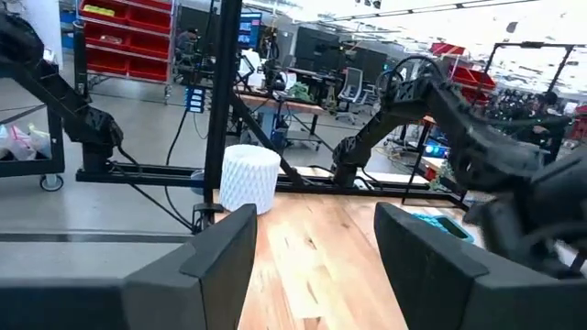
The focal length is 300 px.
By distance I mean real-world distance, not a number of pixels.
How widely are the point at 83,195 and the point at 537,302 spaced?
234.5 centimetres

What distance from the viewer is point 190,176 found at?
0.69m

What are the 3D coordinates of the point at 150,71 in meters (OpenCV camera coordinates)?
(-1.924, -1.253, 4.006)

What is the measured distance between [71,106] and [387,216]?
0.66m

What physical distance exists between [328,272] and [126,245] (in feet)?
4.82

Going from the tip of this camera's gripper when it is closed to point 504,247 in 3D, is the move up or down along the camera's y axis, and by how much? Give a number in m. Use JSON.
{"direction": "down", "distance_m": 0.059}

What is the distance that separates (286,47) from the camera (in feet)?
11.95

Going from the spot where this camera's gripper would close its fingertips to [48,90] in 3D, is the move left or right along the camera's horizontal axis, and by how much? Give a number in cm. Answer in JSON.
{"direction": "left", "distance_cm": 44.9}

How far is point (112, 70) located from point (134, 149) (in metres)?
1.99

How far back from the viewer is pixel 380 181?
3.028 feet

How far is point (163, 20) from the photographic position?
4.01 m

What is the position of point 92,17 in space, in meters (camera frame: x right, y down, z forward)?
(-2.593, -1.894, 3.804)

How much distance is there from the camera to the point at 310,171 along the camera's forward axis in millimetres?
913

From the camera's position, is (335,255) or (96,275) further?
(96,275)

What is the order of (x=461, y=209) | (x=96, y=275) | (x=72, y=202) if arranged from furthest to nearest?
(x=72, y=202)
(x=96, y=275)
(x=461, y=209)

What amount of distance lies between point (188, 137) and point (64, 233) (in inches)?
69.52

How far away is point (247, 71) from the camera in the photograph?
2546mm

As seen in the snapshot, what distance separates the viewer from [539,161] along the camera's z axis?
0.32 metres

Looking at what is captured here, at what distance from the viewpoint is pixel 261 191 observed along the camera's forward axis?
1.995ft

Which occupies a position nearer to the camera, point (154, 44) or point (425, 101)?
point (425, 101)

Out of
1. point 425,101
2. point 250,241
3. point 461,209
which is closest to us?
point 250,241

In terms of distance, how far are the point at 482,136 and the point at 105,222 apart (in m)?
1.94

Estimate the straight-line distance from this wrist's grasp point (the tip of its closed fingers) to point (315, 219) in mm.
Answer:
570

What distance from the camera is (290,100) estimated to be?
7.777ft

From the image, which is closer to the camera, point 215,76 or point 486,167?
point 486,167

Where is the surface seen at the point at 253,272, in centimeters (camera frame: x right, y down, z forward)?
(-6.2, 17.1, 47.0)

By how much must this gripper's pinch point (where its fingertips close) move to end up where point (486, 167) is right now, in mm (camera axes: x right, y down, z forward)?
(197, -16, 208)
